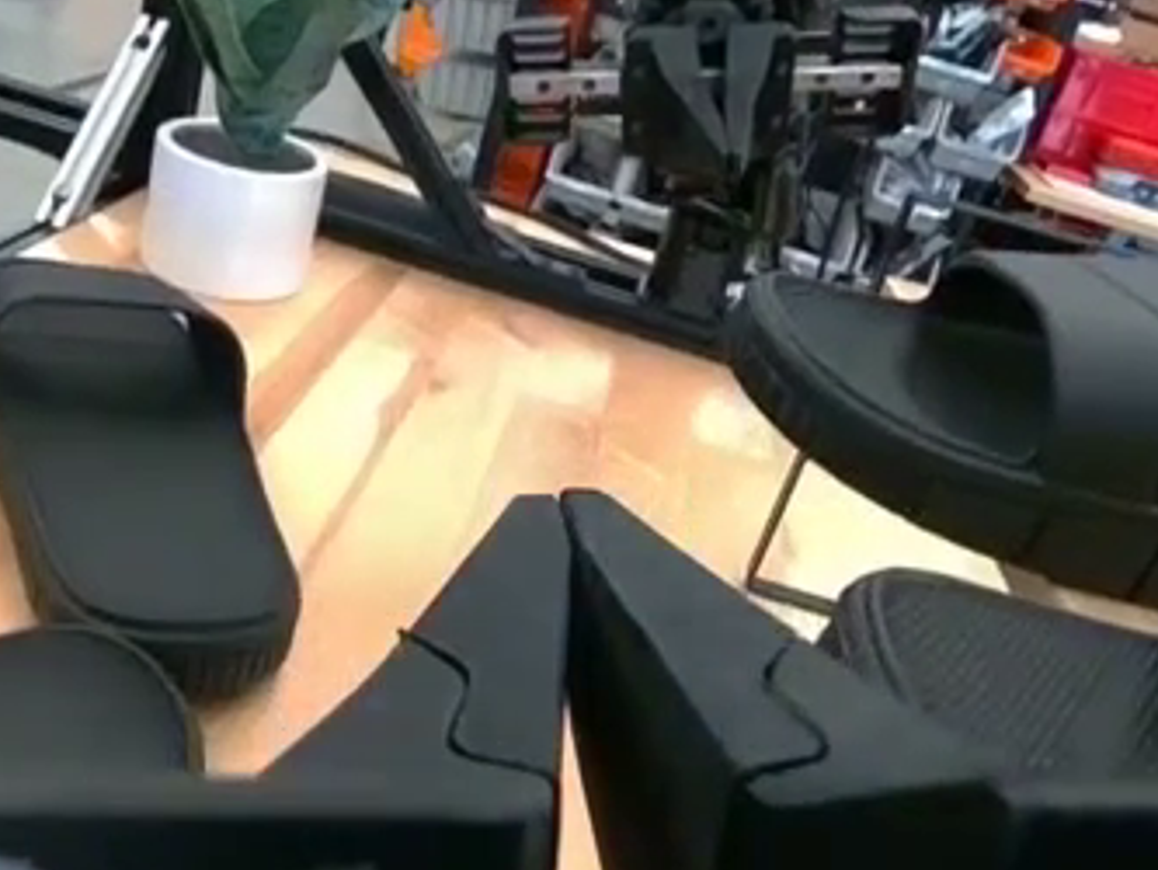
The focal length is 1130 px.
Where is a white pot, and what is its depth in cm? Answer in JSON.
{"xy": [227, 231], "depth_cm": 58.9}
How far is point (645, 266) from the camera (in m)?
0.77
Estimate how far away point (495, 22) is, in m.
2.43
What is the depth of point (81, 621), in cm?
32.7
